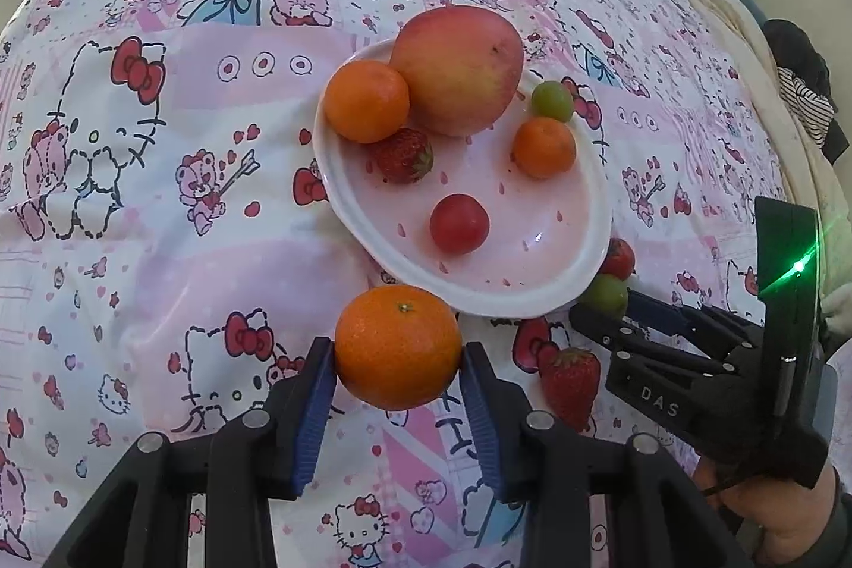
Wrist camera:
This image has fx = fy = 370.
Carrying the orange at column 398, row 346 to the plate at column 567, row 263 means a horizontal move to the right in the frame.
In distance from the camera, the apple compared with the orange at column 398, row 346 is farther.
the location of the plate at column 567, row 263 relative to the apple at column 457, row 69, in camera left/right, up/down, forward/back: 7.4 centimetres right, 9.7 centimetres down and 4.3 centimetres forward
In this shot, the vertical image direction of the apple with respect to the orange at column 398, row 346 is up.
